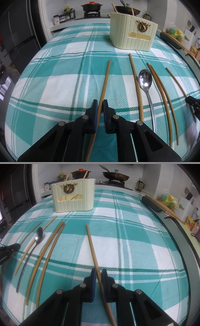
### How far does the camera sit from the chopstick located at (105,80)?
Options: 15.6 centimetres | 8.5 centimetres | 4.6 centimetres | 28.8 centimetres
15.6 centimetres

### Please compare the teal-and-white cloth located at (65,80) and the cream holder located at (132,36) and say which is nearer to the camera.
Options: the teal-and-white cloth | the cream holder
the teal-and-white cloth

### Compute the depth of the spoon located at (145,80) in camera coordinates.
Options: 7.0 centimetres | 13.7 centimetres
13.7 centimetres

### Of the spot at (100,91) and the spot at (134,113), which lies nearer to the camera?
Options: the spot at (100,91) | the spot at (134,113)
the spot at (134,113)

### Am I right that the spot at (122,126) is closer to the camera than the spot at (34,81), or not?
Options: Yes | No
Yes

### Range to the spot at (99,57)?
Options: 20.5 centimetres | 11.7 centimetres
20.5 centimetres

